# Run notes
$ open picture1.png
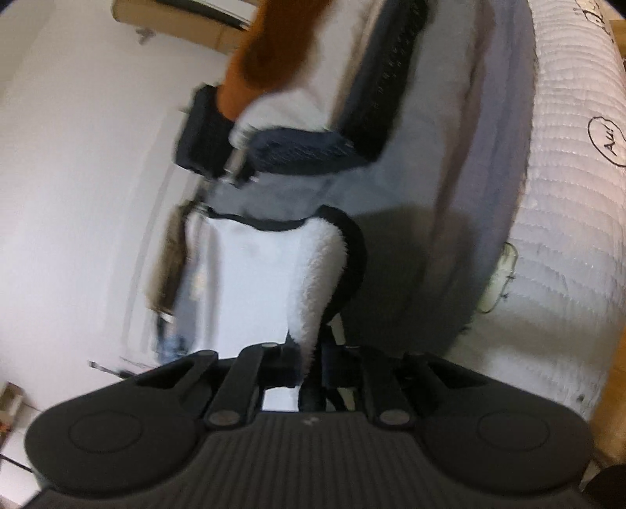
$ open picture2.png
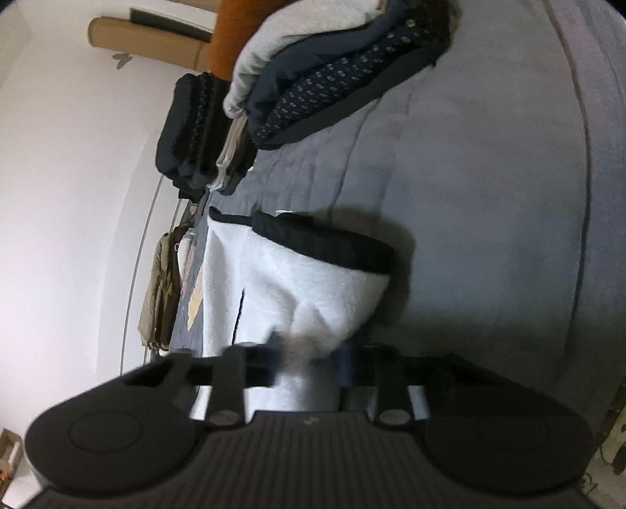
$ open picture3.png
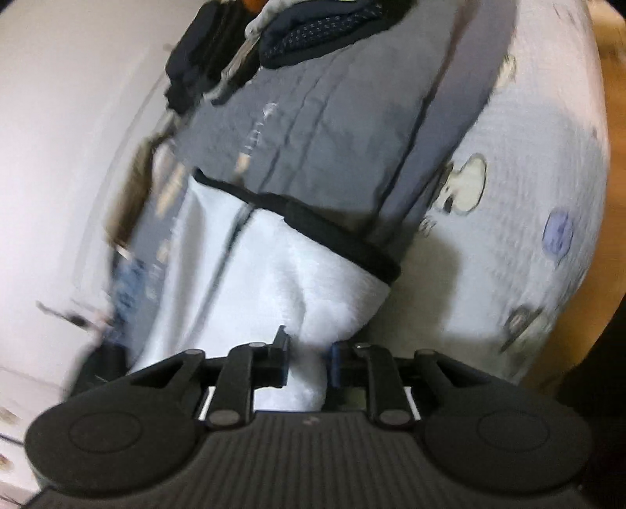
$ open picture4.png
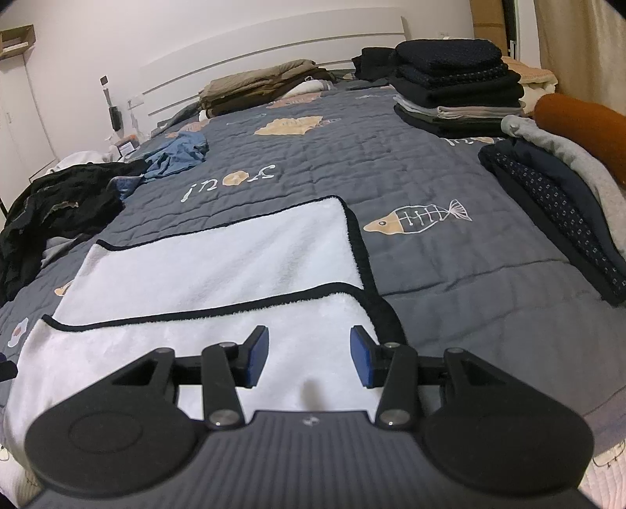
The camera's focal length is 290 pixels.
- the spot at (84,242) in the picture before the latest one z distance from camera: 61.4 inches.
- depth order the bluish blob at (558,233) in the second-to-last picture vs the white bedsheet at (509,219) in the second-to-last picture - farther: The white bedsheet.
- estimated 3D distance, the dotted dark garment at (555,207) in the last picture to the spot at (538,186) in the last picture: 1.7 inches.
